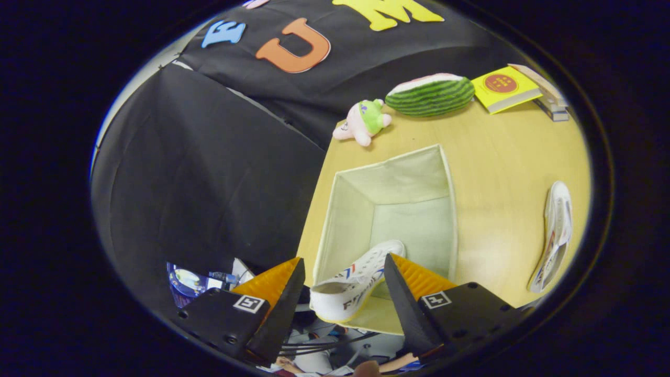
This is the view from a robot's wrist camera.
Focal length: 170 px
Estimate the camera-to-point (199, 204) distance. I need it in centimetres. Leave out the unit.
65.2

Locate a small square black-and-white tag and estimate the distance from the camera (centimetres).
(249, 303), 6.2 centimetres

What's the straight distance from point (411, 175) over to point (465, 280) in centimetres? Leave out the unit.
24.8

